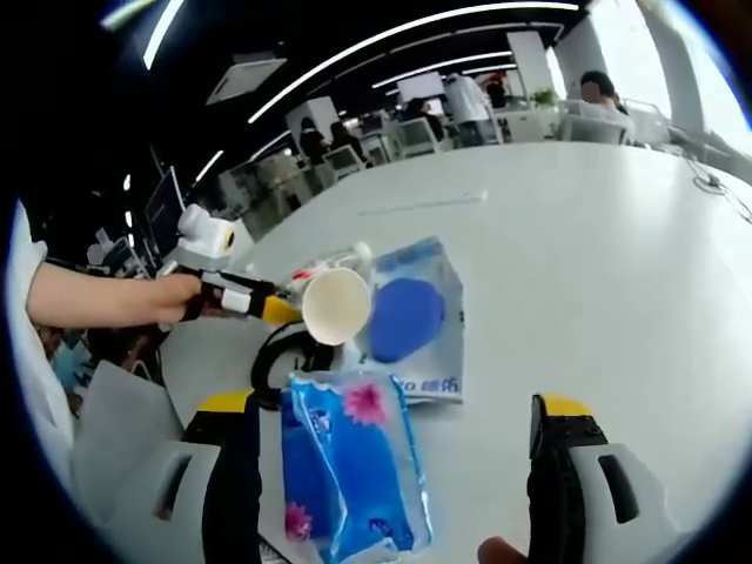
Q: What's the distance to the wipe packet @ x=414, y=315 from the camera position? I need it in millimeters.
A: 249
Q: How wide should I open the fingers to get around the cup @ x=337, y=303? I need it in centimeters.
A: 6.8
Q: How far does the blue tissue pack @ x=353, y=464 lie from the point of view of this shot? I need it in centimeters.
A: 12.7
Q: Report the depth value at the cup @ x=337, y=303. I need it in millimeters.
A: 236
